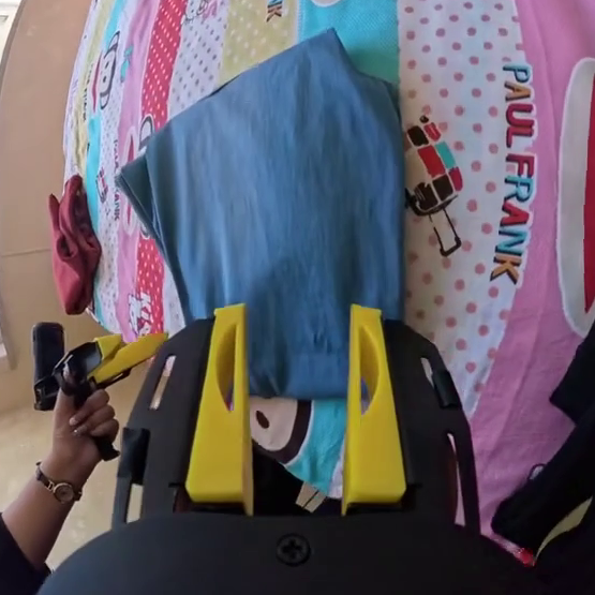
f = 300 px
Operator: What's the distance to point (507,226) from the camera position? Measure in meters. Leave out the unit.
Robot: 0.177
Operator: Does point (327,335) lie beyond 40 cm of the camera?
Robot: No
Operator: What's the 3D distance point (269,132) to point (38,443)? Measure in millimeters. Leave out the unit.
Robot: 1554
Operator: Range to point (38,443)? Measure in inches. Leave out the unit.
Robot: 36.7
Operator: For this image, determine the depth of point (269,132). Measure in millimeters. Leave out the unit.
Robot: 228
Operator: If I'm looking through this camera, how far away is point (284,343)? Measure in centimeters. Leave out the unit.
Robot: 26.3
